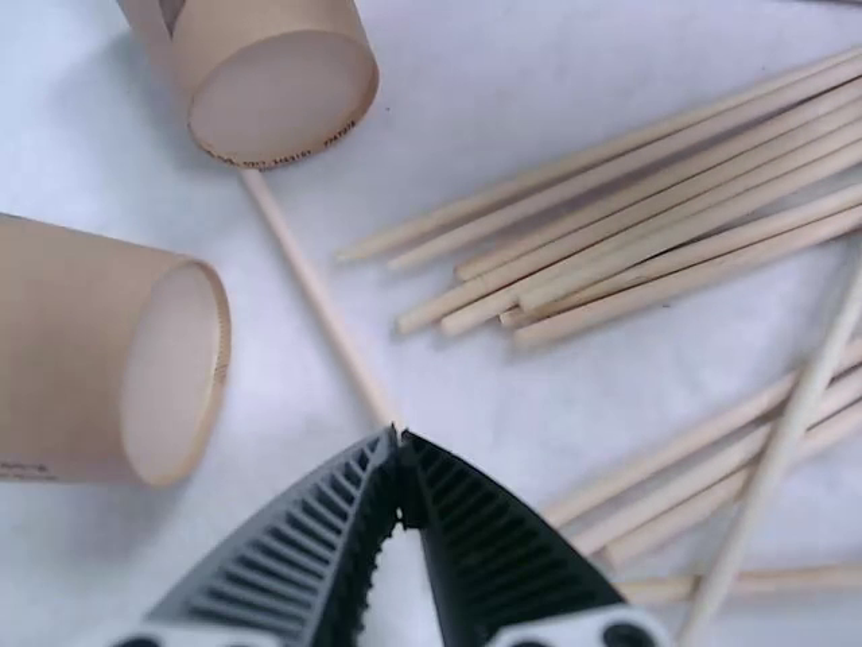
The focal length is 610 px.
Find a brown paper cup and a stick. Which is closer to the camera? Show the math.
Brown paper cup: at (115, 329), depth ≈ 11.6 cm
Stick: at (261, 192), depth ≈ 18.5 cm
Depths: 11.6 < 18.5
Closer: brown paper cup
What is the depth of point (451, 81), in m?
0.190
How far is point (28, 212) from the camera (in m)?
0.196
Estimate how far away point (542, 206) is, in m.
0.168
